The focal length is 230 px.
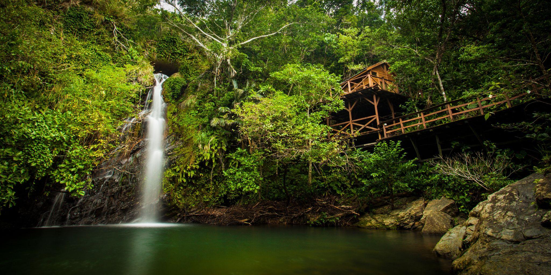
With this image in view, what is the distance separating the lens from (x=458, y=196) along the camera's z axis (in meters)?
8.85

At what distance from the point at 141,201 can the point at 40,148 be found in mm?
5696

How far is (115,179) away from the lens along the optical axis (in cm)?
1172

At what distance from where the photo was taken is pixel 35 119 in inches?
265

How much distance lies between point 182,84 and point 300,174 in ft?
34.5

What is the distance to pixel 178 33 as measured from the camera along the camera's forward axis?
61.3ft

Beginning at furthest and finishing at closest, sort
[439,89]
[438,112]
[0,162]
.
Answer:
[439,89] > [438,112] > [0,162]

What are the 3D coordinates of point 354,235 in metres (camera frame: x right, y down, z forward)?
(2.53, 3.15, 7.48)

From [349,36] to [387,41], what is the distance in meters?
4.73

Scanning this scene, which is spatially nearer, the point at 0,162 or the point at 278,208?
the point at 0,162

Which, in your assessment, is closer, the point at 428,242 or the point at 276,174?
the point at 428,242

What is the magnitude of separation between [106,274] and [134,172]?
365 inches

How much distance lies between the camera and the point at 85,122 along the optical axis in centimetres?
838

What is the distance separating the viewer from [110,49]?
50.5 feet

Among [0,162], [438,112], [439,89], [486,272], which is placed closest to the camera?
[486,272]

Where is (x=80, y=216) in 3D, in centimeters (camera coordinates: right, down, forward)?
(-906, 365, 1088)

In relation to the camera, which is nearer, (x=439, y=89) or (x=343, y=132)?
(x=343, y=132)

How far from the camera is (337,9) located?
28297 mm

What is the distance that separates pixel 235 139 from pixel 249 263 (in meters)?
8.99

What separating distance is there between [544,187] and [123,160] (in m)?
14.8

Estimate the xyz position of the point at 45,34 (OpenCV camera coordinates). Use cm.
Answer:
(-916, -409, 931)

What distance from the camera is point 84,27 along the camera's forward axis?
49.1 feet

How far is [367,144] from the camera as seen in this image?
43.0ft
